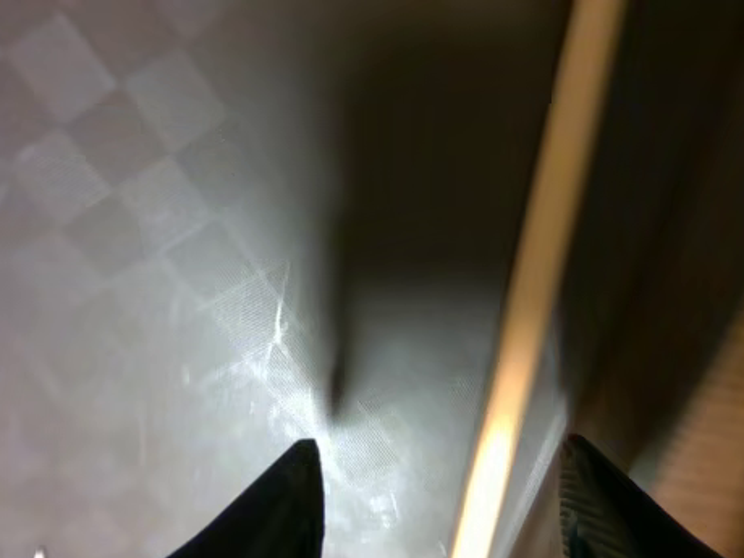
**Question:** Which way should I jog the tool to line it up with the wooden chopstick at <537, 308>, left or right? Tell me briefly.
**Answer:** Right, that's it.

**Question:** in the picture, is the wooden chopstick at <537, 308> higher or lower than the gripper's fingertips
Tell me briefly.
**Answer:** The wooden chopstick at <537, 308> is higher in the picture.

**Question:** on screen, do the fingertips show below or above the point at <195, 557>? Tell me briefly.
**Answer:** The fingertips appear above the point at <195, 557> in the image.

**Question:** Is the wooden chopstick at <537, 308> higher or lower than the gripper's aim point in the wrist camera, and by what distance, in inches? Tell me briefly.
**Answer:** Should be 1.0 in up.

